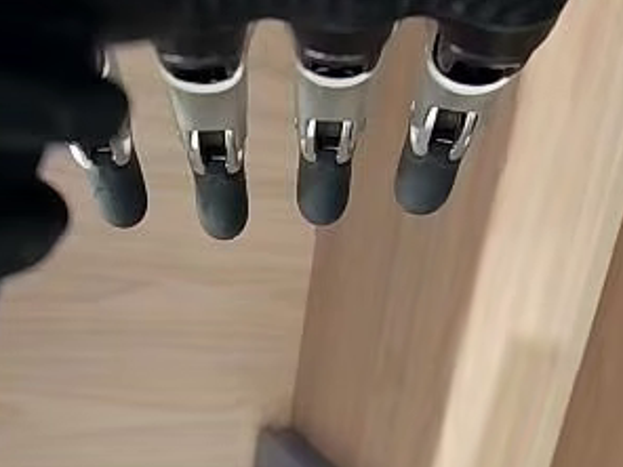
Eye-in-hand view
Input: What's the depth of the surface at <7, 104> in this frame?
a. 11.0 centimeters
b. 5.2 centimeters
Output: b
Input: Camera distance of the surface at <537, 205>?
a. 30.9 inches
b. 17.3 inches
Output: b
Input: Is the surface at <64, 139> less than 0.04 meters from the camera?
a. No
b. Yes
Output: a
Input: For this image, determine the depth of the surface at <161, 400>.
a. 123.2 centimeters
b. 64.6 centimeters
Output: b
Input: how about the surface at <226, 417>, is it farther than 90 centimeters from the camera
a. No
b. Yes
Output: a
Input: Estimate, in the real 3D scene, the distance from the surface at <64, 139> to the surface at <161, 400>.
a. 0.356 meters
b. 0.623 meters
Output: b
